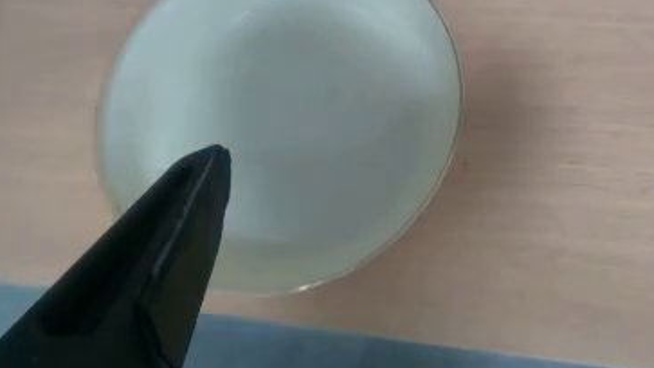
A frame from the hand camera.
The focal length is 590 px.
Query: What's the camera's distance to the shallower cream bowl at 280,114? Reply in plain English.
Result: The estimated depth of the shallower cream bowl at 280,114 from the camera is 22.8 cm.
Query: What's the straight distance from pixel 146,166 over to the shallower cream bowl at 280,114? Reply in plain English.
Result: The distance separating pixel 146,166 and the shallower cream bowl at 280,114 is roughly 5.4 cm.
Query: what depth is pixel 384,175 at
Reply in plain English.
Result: Pixel 384,175 has a depth from the camera of 21.0 cm.
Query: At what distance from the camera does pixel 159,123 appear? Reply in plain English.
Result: Pixel 159,123 is at a depth of 23.7 cm.
